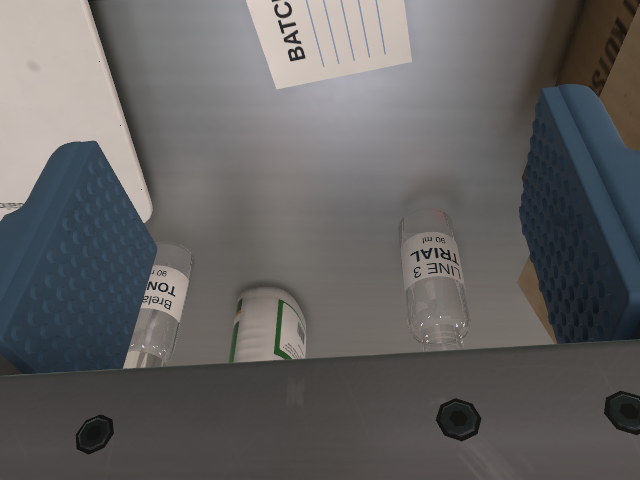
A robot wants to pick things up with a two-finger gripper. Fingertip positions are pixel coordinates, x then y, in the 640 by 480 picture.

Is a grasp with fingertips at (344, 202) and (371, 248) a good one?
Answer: No

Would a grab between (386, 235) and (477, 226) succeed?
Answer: No

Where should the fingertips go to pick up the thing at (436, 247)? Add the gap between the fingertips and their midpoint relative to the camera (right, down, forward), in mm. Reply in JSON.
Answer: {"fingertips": [[386, 253], [475, 248]], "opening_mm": 56, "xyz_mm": [71, 7, 355]}

